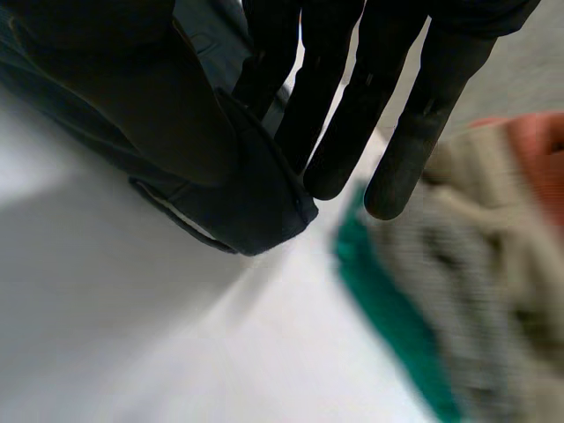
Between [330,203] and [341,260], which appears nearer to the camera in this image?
[341,260]

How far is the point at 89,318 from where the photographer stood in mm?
142

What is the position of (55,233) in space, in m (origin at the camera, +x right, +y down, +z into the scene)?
(-0.097, 0.011, 0.149)

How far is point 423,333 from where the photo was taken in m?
0.26

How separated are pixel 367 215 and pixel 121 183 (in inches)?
6.60

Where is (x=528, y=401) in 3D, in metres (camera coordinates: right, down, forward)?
(0.165, 0.127, 0.227)

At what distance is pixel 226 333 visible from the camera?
0.605ft

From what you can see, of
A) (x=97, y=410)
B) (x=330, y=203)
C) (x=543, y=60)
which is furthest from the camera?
(x=543, y=60)

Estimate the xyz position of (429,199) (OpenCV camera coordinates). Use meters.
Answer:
(0.097, -0.006, 0.223)

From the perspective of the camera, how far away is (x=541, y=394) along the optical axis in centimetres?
22.3

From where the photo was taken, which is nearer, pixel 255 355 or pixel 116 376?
pixel 116 376

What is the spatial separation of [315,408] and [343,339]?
0.06 m

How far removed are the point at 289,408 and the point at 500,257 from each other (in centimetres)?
15.4

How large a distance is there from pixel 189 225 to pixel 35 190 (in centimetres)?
7.6

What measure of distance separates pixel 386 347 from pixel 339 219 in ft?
0.39

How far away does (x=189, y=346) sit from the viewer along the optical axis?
16.6cm

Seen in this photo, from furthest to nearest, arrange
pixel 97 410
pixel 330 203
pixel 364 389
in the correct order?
pixel 330 203
pixel 364 389
pixel 97 410

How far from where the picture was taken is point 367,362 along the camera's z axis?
0.26 meters

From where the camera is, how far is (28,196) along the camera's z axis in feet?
0.49

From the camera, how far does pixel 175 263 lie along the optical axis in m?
0.18

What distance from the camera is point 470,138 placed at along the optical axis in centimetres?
23.3

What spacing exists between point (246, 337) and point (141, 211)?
0.293ft

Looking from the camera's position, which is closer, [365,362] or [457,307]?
[457,307]
